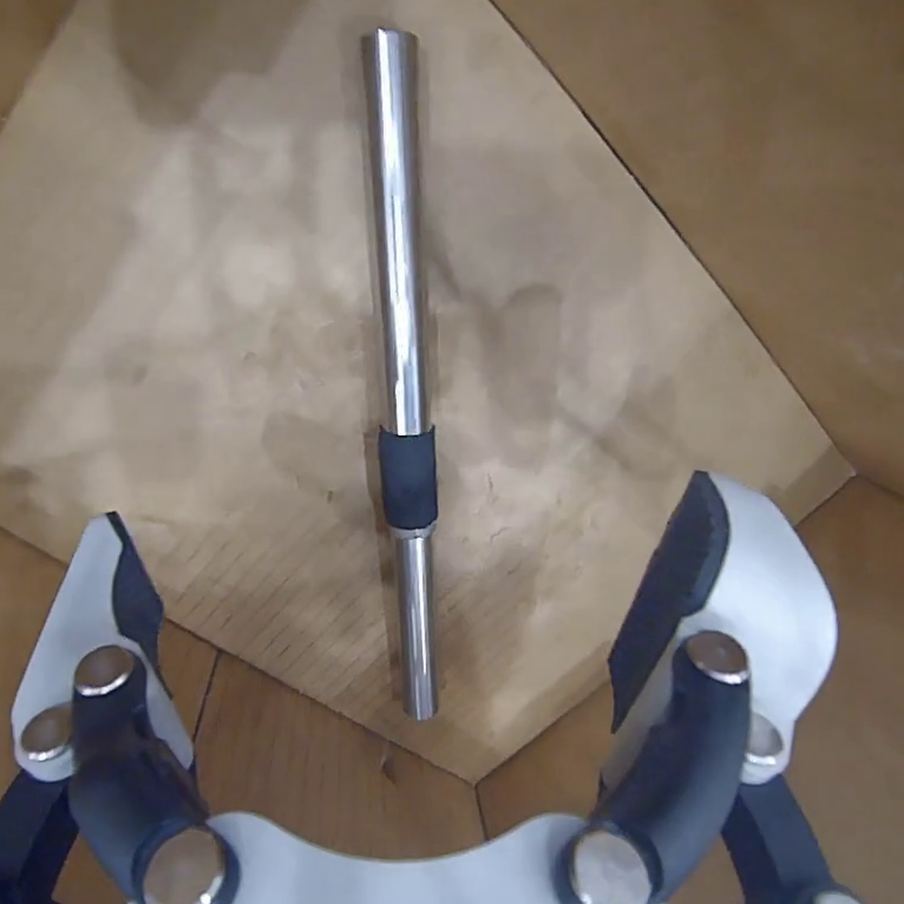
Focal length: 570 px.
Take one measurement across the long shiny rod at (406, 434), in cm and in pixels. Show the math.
Real span ~ 22.6 cm
Edges: (388, 28), (419, 719)
Span in the image = sqrt((419 - 388)**2 + (719 - 28)**2) = 692 px
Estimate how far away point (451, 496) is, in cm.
20.1
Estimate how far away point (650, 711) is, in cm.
7.6
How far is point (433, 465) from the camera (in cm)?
18.6
